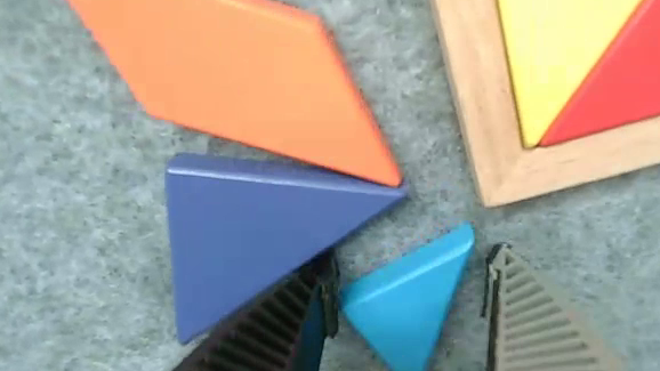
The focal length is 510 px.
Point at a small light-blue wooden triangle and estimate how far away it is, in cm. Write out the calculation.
Pixel: (402, 313)
Edges: (361, 277), (449, 311)
Size in pixels = √((449 − 361)² + (311 − 277)²) = 94 px
Real size ≈ 2.1 cm
Distance = focal length × real size / size in pixels = 510 × 2.1 / 94 = 11.4 cm
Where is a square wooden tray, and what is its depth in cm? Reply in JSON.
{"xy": [461, 102], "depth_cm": 9.4}
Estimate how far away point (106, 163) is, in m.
0.11
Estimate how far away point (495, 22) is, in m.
0.09
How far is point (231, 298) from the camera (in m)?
0.11
